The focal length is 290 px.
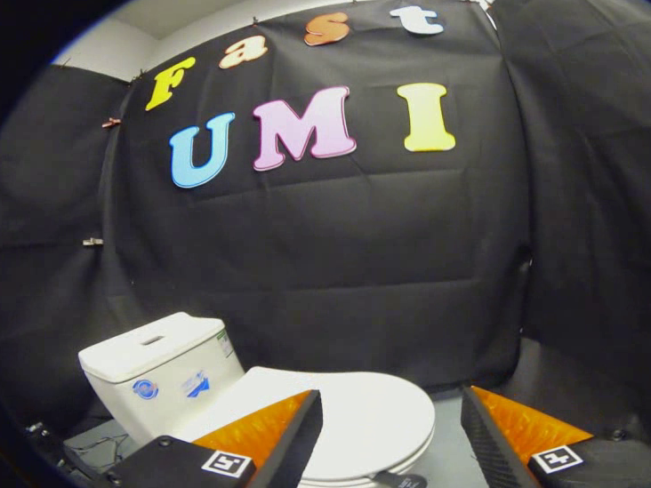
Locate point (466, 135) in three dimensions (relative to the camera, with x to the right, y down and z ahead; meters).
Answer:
(0.417, -0.408, 0.785)

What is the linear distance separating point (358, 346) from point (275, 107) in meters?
0.994

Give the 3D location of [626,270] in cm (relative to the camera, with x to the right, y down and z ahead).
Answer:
(69.5, 4.9, 40.7)

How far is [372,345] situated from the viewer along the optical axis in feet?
2.880

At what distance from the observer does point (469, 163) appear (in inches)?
30.96

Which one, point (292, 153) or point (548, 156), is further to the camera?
point (292, 153)

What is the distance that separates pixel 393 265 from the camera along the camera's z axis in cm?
84.9

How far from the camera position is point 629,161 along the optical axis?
0.371 metres

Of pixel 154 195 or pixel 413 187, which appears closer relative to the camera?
pixel 413 187

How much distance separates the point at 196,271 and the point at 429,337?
869mm

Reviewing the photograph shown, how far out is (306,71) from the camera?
915mm

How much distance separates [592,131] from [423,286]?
0.741m

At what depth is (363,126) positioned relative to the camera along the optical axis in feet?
2.837

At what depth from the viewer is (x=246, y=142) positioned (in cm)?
96.4

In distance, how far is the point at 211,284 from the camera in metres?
1.009

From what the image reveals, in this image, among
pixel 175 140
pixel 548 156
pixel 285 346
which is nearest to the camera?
pixel 548 156

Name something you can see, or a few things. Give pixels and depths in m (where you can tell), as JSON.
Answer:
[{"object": "toilet lid", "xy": [368, 425]}, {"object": "tank", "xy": [159, 372], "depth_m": 0.434}]

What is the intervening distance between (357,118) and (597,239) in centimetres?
82.3
